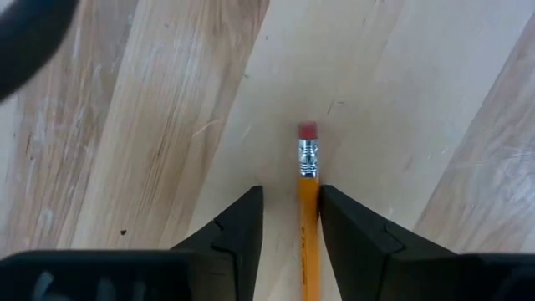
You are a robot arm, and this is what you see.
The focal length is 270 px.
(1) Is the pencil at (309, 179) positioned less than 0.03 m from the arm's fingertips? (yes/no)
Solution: yes
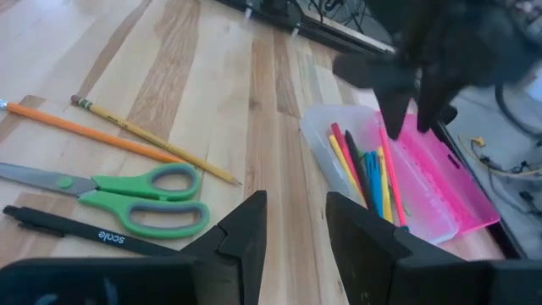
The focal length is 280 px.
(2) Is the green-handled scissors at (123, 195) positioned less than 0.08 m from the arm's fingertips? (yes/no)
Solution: no
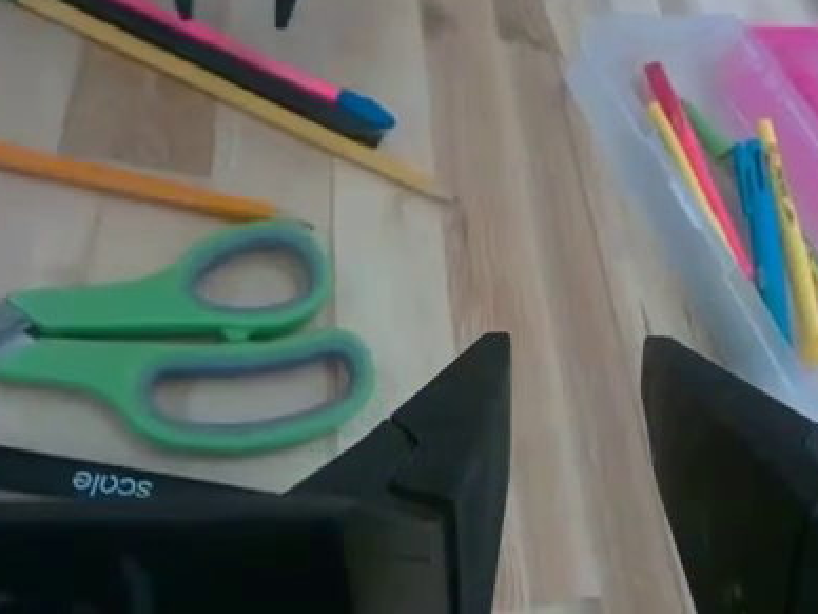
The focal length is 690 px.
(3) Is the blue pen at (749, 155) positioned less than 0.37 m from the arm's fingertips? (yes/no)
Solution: yes
